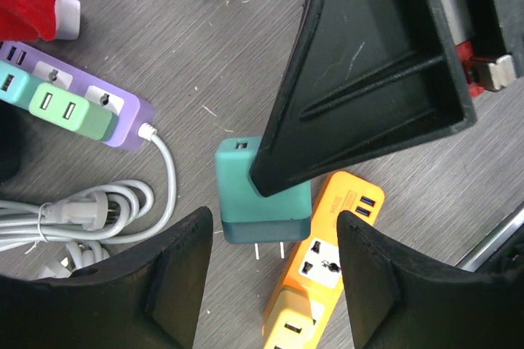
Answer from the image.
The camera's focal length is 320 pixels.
**Question:** Quick one, camera's view: which side of the plug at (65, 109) is closer to the gripper, right or left? Format: JSON
**Answer:** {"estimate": "right"}

**Question:** Seen from the wrist camera, if a straight sideways move brings the gripper against the plug, which side of the plug, left or right, stays untouched? Format: JSON
**Answer:** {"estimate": "left"}

**Question:** Which side border of the image, left or right, has more space between it and the purple power strip? Format: JSON
**Answer:** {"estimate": "right"}

**Question:** A person stands in front of the camera, facing it. Which of their hands, right or left, is farther from the purple power strip? Format: JSON
**Answer:** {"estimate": "left"}

